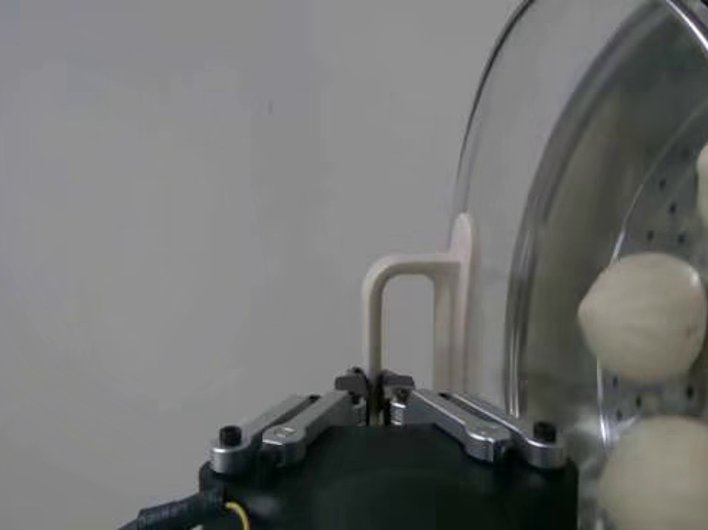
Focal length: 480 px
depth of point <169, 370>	54 cm
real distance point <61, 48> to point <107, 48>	5 cm
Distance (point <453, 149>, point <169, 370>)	41 cm
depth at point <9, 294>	54 cm
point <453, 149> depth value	52 cm
